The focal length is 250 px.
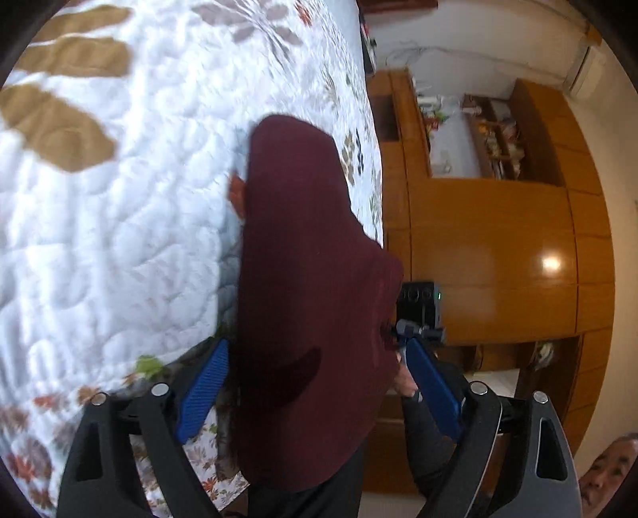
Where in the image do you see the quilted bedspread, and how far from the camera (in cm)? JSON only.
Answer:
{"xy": [119, 222], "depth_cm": 5.9}

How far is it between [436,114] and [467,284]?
1789mm

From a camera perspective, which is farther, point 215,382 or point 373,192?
point 373,192

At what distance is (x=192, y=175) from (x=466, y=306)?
1.638 metres

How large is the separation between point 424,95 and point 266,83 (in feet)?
7.842

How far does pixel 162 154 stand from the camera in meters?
0.072

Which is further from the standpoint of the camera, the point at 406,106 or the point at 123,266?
the point at 406,106

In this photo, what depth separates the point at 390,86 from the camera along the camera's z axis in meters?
1.590

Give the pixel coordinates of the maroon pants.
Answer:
(295,247)

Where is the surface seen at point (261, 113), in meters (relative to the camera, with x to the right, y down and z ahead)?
(-0.037, -0.104, 0.134)

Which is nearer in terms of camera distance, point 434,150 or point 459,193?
point 459,193

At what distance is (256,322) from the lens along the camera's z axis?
0.121 metres

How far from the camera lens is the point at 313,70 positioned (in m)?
0.210

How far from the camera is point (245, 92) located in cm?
11.5

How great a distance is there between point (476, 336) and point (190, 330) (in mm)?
1686

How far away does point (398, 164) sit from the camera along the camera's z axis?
1551 mm

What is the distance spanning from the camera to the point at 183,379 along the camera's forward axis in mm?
77

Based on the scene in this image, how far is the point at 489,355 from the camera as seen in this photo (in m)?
1.388

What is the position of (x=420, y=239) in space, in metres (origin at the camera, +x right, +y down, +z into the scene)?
(0.660, -0.210, 1.479)
